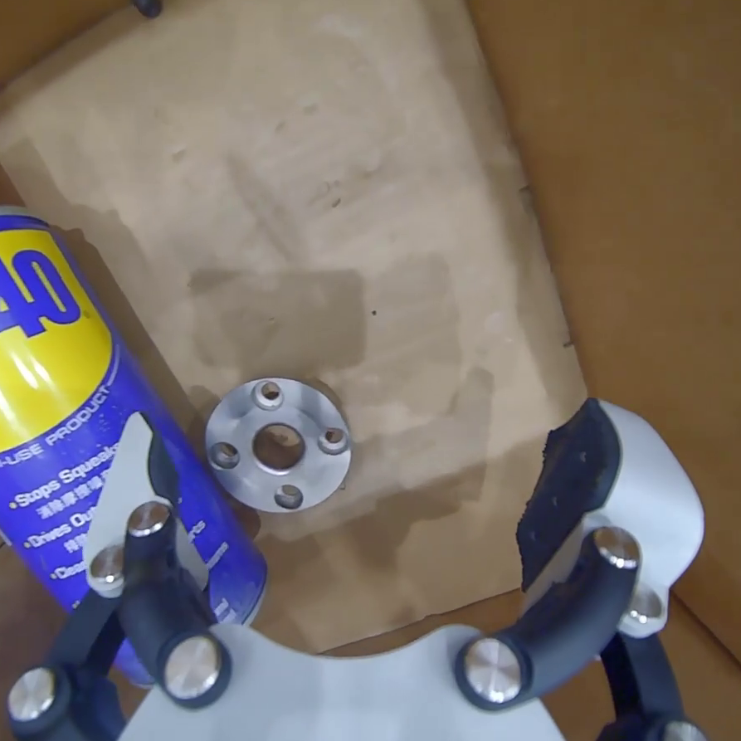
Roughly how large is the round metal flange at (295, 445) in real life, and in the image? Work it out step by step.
Real size: about 5.5 cm
Edge pixels: (206, 445), (351, 445)
Size in pixels = 351 - 206 = 145 px
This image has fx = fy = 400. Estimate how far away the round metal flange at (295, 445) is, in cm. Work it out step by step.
Distance from the camera = focal length * real size / size in pixels = 400 * 5.5 / 145 = 15.2 cm
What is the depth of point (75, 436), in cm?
11.3
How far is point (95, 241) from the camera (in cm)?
14.6
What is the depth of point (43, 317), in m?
0.110
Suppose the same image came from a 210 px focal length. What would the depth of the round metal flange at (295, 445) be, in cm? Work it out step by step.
Distance from the camera = focal length * real size / size in pixels = 210 * 5.5 / 145 = 8.0 cm
